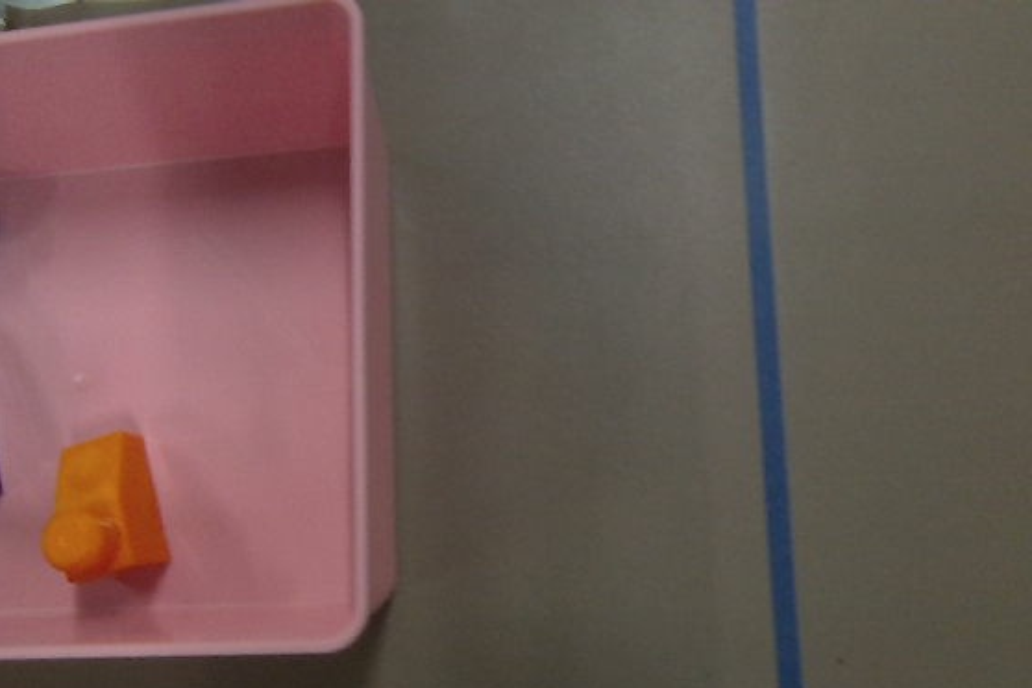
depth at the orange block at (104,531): 35.4 centimetres.
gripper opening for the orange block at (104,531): 4.8 centimetres.
